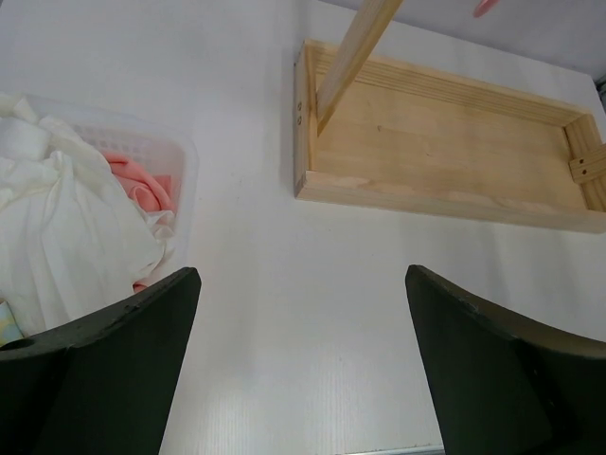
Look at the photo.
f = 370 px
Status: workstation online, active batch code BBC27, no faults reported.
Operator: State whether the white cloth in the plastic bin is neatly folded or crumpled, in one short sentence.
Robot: The white cloth is crumpled.
Operator: Range to pixel <524, 399>? Answer in a sentence.
Robot: The z-distance from the camera to pixel <524, 399> is 7.0 cm.
Operator: distance from camera to the point at pixel <66, 227>? Answer in a sentence.
Robot: From the viewpoint of this photo, the point at pixel <66, 227> is 28.5 cm away.
Operator: How much distance lies between the basket at pixel <186, 156> and the point at pixel <66, 227>, point to point? Answer in a sentence.
Robot: The basket at pixel <186, 156> and the point at pixel <66, 227> are 12.8 cm apart.
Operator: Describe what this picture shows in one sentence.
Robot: Two dark gripper fingers reach over a white table that holds a translucent plastic bin of crumpled fabric and a light wooden frame with an upright post.
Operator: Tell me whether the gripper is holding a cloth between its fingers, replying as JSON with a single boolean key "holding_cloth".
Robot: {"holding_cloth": false}
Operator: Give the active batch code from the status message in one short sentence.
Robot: The active batch code is BBC27.
